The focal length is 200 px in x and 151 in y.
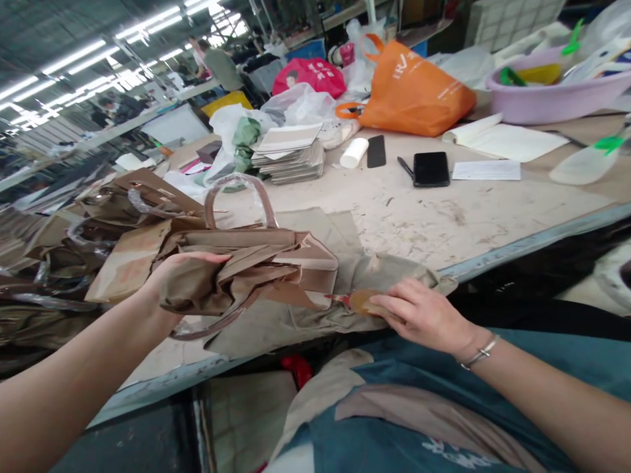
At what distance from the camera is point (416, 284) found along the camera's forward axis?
0.828ft

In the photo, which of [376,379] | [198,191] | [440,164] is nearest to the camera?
[376,379]

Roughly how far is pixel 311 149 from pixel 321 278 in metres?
0.571

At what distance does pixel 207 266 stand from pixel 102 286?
389 mm

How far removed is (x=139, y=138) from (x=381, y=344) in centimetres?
602.7

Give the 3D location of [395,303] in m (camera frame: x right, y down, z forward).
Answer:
(0.094, 0.104, 0.232)

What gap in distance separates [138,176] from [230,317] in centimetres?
63.1

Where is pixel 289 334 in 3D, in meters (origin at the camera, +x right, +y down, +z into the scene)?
(-0.047, 0.238, 0.364)

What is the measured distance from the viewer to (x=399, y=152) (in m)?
0.608

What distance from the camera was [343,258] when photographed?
0.425 m

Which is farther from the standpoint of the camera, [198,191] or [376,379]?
[198,191]

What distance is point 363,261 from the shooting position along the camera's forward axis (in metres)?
0.407

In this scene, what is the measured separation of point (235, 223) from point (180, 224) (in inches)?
5.85

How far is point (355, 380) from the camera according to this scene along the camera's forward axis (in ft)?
1.183

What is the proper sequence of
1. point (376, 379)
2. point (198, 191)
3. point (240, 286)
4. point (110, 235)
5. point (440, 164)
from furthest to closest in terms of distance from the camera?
point (198, 191) > point (110, 235) > point (440, 164) > point (376, 379) > point (240, 286)

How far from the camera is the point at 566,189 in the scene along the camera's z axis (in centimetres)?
37.5

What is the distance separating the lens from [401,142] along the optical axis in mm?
644

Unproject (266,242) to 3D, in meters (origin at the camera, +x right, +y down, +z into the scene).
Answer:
(-0.064, 0.011, 0.271)

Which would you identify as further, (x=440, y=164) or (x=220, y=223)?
(x=220, y=223)

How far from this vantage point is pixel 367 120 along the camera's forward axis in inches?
27.93

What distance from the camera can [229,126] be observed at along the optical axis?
637 mm

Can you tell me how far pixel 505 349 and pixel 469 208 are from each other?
33.5 centimetres

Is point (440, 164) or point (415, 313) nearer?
point (415, 313)
